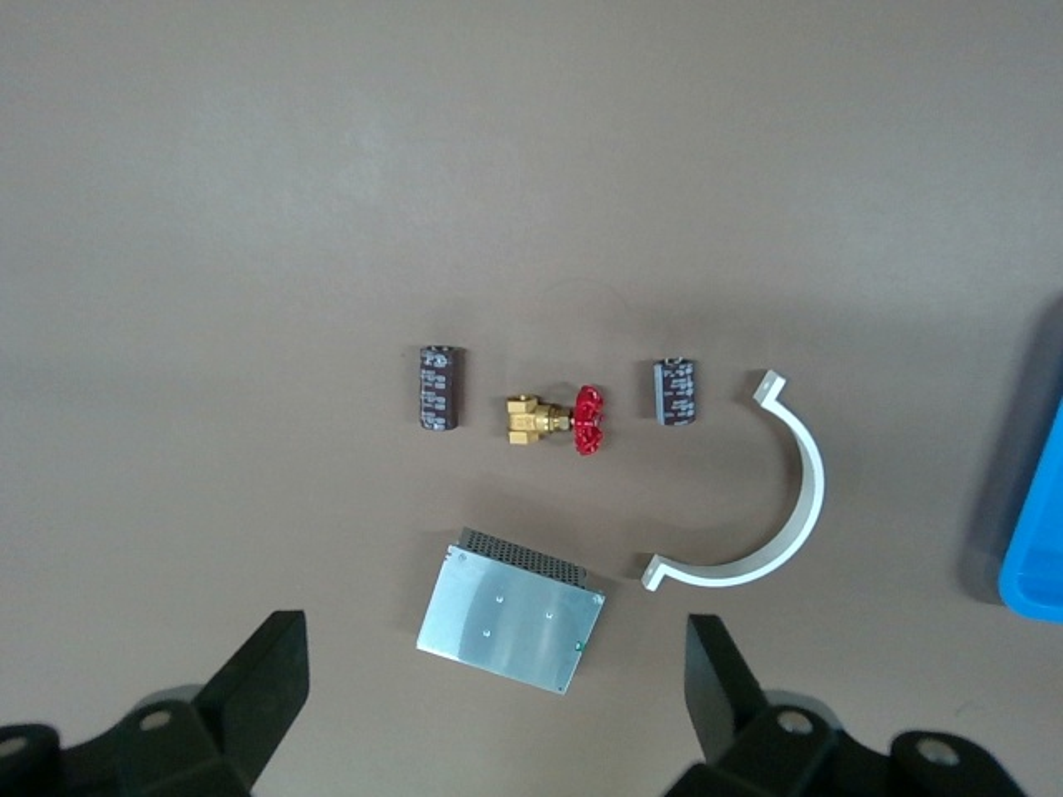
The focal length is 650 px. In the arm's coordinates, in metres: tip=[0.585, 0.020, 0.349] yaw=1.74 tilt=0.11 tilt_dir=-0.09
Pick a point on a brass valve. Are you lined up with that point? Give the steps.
Brass valve: pixel (533, 419)
Going straight down, the gripper lands at: (536, 402)
Offset right in the image ≈ -0.002 m
Offset up in the image ≈ -0.012 m
Image right, in the arm's axes = (cos(yaw), sin(yaw)) = (cos(1.74), sin(1.74)) = (-0.168, 0.986)
Image up, in the arm's axes = (-sin(yaw), cos(yaw)) = (-0.986, -0.168)
Move = offset right × image right + offset up × image up = -0.002 × (-0.168, 0.986) + (-0.012) × (-0.986, -0.168) = (0.012, 0.000) m
New position = tip + move = (0.585, 0.020) + (0.012, 0.000) = (0.597, 0.020) m
Length of the move = √(0.012² + 0.000²) = 0.012 m
Lined up (within 0.02 m)? 0.012 < 0.02, so yes
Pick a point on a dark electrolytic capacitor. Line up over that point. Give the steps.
Dark electrolytic capacitor: pixel (673, 374)
Going straight down, the gripper lands at: (536, 402)
Offset right in the image ≈ 0.101 m
Offset up in the image ≈ 0.022 m
Image right, in the arm's axes = (cos(yaw), sin(yaw)) = (cos(1.74), sin(1.74)) = (-0.168, 0.986)
Image up, in the arm's axes = (-sin(yaw), cos(yaw)) = (-0.986, -0.168)
Move = offset right × image right + offset up × image up = 0.101 × (-0.168, 0.986) + 0.022 × (-0.986, -0.168) = (-0.039, 0.096) m
New position = tip + move = (0.585, 0.020) + (-0.039, 0.096) = (0.546, 0.116) m
Length of the move = √((-0.039)² + 0.096²) = 0.104 m
Already lined up (within 0.02 m)? 0.104 ≥ 0.02, so no
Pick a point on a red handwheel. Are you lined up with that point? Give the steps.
Red handwheel: pixel (588, 435)
Going straight down, the gripper lands at: (536, 402)
Offset right in the image ≈ 0.039 m
Offset up in the image ≈ -0.021 m
Image right, in the arm's axes = (cos(yaw), sin(yaw)) = (cos(1.74), sin(1.74)) = (-0.168, 0.986)
Image up, in the arm's axes = (-sin(yaw), cos(yaw)) = (-0.986, -0.168)
Move = offset right × image right + offset up × image up = 0.039 × (-0.168, 0.986) + (-0.021) × (-0.986, -0.168) = (0.014, 0.042) m
New position = tip + move = (0.585, 0.020) + (0.014, 0.042) = (0.599, 0.062) m
Length of the move = √(0.014² + 0.042²) = 0.044 m
Lined up (within 0.02 m)? 0.044 ≥ 0.02, so no
